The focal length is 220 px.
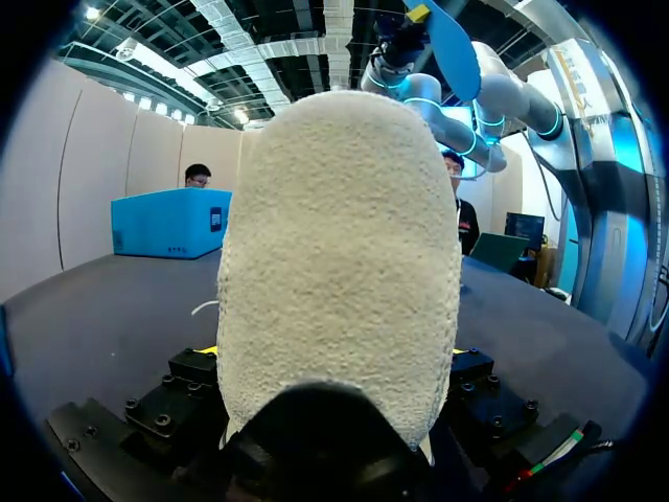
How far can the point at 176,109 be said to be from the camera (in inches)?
130.43

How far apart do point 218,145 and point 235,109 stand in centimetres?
372.3

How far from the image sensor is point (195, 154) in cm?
201.5

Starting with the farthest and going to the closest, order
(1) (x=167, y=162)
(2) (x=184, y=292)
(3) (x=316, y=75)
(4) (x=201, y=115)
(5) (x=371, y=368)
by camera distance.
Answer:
(4) (x=201, y=115)
(3) (x=316, y=75)
(1) (x=167, y=162)
(2) (x=184, y=292)
(5) (x=371, y=368)

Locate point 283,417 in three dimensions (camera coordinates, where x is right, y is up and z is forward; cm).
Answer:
(-1.0, -3.4, 3.7)

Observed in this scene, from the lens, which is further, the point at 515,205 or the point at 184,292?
the point at 515,205

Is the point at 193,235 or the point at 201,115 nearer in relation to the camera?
the point at 193,235

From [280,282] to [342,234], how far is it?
16 millimetres

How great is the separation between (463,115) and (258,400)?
6.775ft

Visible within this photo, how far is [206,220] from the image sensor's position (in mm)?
415

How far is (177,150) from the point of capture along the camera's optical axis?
1.79 metres

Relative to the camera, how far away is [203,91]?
350.8 cm

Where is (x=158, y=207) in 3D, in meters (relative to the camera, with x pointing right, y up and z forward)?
(-0.358, 0.099, 0.343)

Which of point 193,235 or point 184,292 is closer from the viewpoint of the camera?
point 184,292

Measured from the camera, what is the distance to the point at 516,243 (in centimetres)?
72.8

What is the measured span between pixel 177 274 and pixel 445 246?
14.22 inches

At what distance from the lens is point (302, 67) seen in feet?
12.04

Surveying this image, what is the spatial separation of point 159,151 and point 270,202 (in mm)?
2500

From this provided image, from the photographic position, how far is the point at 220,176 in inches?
93.08

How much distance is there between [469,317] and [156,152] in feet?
8.32

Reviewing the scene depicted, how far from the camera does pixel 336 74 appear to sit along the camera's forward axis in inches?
146.87

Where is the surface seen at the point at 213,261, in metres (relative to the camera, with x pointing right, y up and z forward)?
(-0.220, -0.011, 0.369)

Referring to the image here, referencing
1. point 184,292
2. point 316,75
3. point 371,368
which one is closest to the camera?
point 371,368
